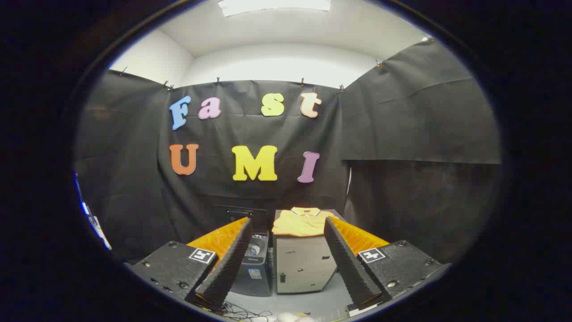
The camera is separated from the pale box-like cabinet located at column 304, row 268 by 16.4 inches.
Measured from the camera, the point at column 347, row 90 is 41.2 inches away.
The depth at the folded yellow polo shirt located at column 300, row 222 is 26.2 inches.
The distance from the camera to the point at column 187, row 192 comes out to 40.8 inches.
Measured in 3D, the distance from the pale box-like cabinet located at column 304, row 268 to the point at column 387, row 217 is 25.1 inches.
The range from the camera to the point at column 313, row 258 is 18.4 inches.
Comparing the point at column 372, row 163 and the point at column 323, row 110, the smaller distance from the camera belongs to the point at column 372, row 163.
Of the point at column 387, row 217 and the point at column 409, row 158, the shallower in depth is the point at column 409, row 158.
